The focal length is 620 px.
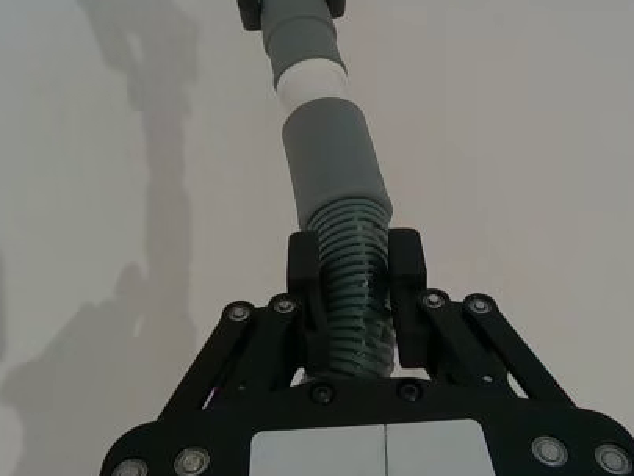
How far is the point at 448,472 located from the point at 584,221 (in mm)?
371

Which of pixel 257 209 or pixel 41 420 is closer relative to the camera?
pixel 41 420

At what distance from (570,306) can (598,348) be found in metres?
0.033

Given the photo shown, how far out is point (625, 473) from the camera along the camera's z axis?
0.112m

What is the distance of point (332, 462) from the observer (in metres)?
0.115

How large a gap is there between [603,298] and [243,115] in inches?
10.93

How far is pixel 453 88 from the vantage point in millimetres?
465

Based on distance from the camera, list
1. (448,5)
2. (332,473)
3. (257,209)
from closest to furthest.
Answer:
1. (332,473)
2. (257,209)
3. (448,5)

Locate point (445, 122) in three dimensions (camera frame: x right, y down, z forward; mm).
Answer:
(98, -88, 463)

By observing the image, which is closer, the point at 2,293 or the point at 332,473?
the point at 332,473

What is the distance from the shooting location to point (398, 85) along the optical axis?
0.466 metres

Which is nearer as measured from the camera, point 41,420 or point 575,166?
point 41,420

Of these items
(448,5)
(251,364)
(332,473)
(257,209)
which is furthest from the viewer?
(448,5)

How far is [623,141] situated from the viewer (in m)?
0.437

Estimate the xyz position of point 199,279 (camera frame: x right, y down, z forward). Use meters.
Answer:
(-0.061, 0.021, 0.325)

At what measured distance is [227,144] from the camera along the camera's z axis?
0.366m

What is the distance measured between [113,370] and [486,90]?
33.6 cm

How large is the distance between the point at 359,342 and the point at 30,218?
18.7 centimetres

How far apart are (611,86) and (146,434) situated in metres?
0.434

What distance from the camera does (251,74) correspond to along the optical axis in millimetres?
405

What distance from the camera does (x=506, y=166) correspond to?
464 millimetres

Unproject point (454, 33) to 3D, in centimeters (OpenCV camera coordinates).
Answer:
(10.8, -16.1, 46.9)

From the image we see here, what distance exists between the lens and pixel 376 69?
18.41 inches
